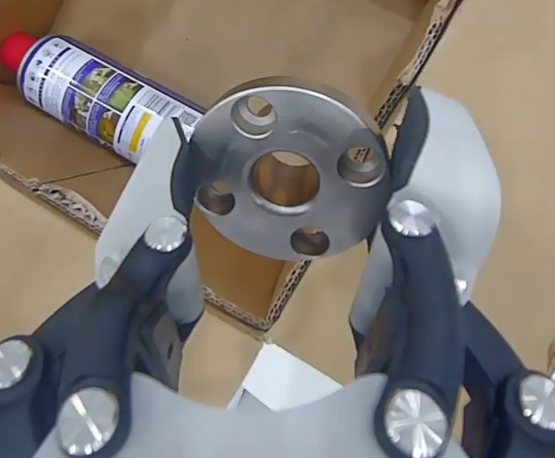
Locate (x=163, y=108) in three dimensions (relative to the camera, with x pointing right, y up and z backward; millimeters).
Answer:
(-86, 86, -308)

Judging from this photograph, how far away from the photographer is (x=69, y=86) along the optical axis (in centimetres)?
31.0

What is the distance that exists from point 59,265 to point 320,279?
5.34 inches

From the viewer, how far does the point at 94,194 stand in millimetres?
262

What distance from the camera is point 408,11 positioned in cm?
31.6

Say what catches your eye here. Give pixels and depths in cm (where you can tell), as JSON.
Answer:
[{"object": "blue-and-white spray can", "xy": [104, 92], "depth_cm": 30.7}, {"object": "round grey steel flange", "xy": [278, 170]}]

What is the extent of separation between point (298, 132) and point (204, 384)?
169 mm

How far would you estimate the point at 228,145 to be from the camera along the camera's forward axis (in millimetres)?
115

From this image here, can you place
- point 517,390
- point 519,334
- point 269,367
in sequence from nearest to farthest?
1. point 517,390
2. point 519,334
3. point 269,367

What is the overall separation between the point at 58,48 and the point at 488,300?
0.336m

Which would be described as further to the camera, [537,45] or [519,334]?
[519,334]

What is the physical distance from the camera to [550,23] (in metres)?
0.176

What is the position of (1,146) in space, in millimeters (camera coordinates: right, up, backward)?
(-168, 47, -252)

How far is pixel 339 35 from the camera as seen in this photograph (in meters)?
0.329

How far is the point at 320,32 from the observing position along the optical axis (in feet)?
1.084

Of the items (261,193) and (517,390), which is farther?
(261,193)

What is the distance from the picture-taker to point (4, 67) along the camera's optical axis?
1.124 ft

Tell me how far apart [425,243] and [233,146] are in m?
0.058
